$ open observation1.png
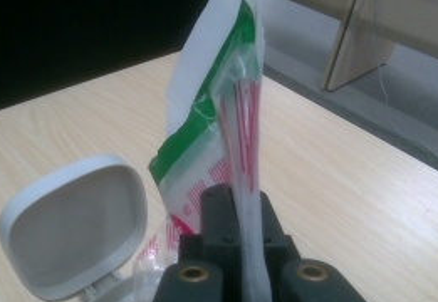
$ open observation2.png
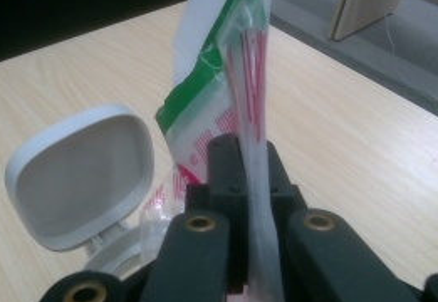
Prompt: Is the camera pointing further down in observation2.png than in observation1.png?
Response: yes

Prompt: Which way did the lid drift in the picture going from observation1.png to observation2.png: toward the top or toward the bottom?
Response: toward the top

